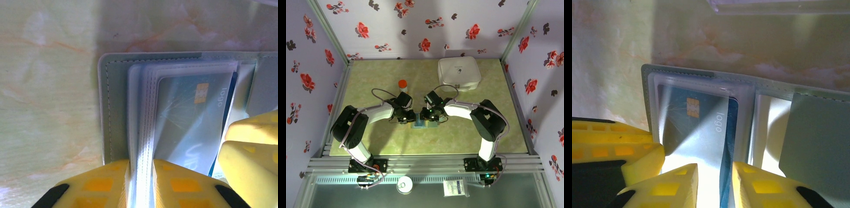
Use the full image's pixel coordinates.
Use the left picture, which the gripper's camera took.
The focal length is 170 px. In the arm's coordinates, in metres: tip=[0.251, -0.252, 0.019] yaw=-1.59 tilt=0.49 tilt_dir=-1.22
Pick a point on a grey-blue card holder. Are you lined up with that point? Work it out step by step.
Grey-blue card holder: at (115, 108)
Where the gripper would land: (140, 157)
Offset right in the image ≈ -0.012 m
Offset up in the image ≈ 0.030 m
Image right, in the arm's axes = (cos(yaw), sin(yaw)) = (cos(-1.59), sin(-1.59)) = (-0.019, -1.000)
Image up, in the arm's axes = (-sin(yaw), cos(yaw)) = (1.000, -0.019)
Move = offset right · image right + offset up · image up = -0.012 · (-0.019, -1.000) + 0.030 · (1.000, -0.019) = (0.030, 0.011) m
Goal = tip + move = (0.251, -0.252) + (0.030, 0.011) = (0.281, -0.241) m
Length of the move = √(0.030² + 0.011²) = 0.032 m
Lined up (within 0.02 m)? 0.032 ≥ 0.02, so no
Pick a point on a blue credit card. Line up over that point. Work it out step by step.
Blue credit card: at (191, 117)
Where the gripper would land: (140, 157)
Offset right in the image ≈ 0.028 m
Offset up in the image ≈ 0.023 m
Image right, in the arm's axes = (cos(yaw), sin(yaw)) = (cos(-1.59), sin(-1.59)) = (-0.019, -1.000)
Image up, in the arm's axes = (-sin(yaw), cos(yaw)) = (1.000, -0.019)
Move = offset right · image right + offset up · image up = 0.028 · (-0.019, -1.000) + 0.023 · (1.000, -0.019) = (0.022, -0.028) m
Goal = tip + move = (0.251, -0.252) + (0.022, -0.028) = (0.273, -0.280) m
Length of the move = √(0.022² + (-0.028)²) = 0.036 m
Lined up before moving (within 0.02 m)? 0.036 ≥ 0.02, so no
